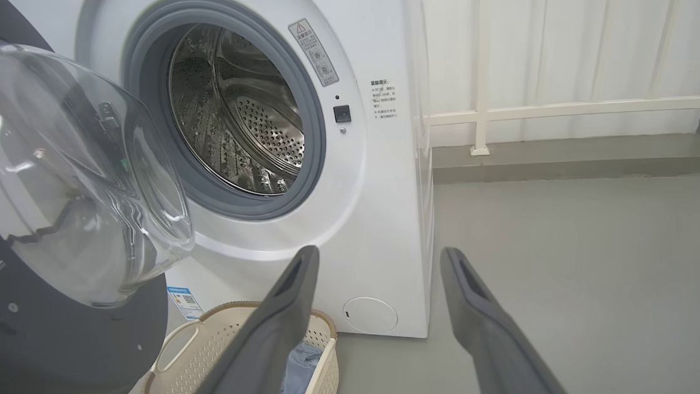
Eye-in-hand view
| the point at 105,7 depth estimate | 41.4 cm |
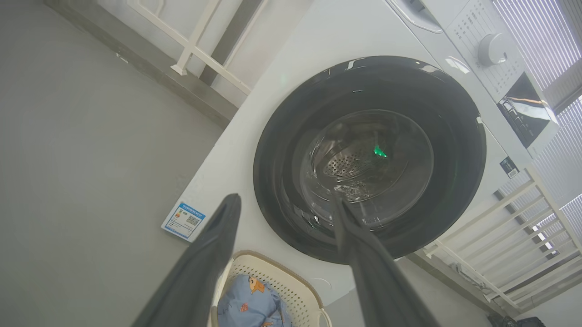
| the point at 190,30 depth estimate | 108.1 cm |
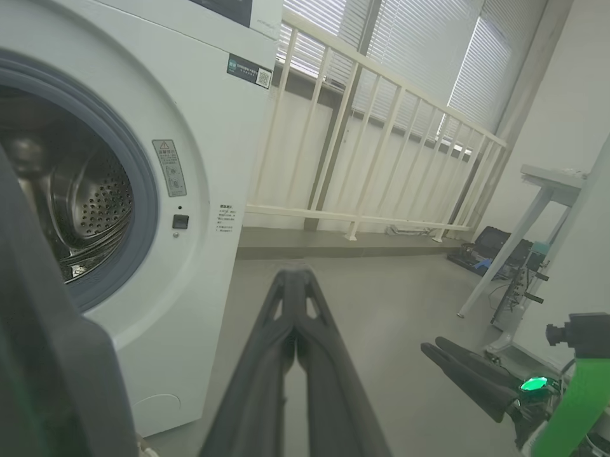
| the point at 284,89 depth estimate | 133.5 cm |
